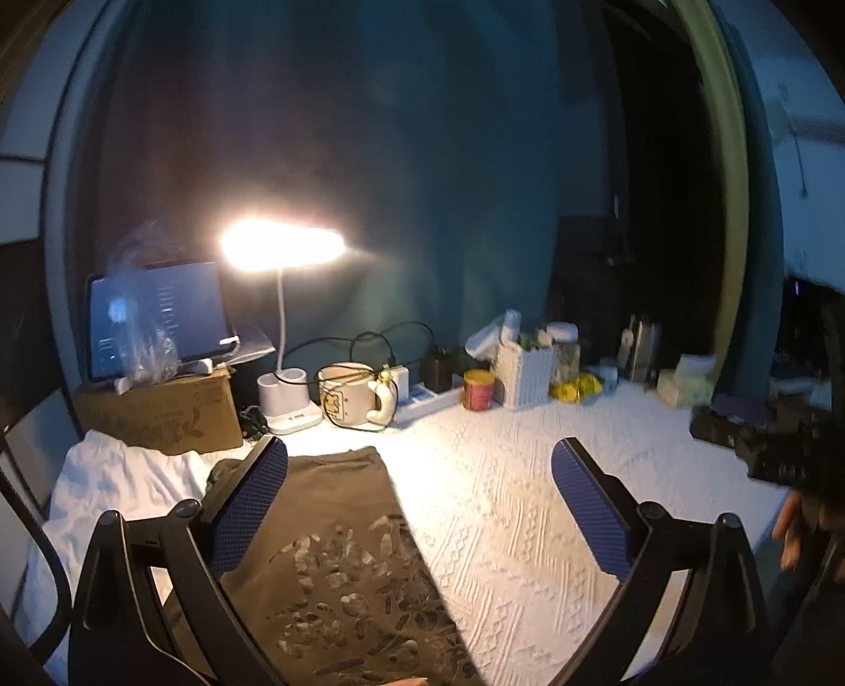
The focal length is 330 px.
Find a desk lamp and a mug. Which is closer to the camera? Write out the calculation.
Desk lamp: at (253, 244), depth ~ 34.3 cm
Mug: at (350, 387), depth ~ 49.6 cm
Comparison: 34.3 < 49.6
Answer: desk lamp
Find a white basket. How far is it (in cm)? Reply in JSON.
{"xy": [523, 372], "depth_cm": 55.0}
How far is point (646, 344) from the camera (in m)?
0.603
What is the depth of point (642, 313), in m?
0.611
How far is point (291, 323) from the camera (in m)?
0.511
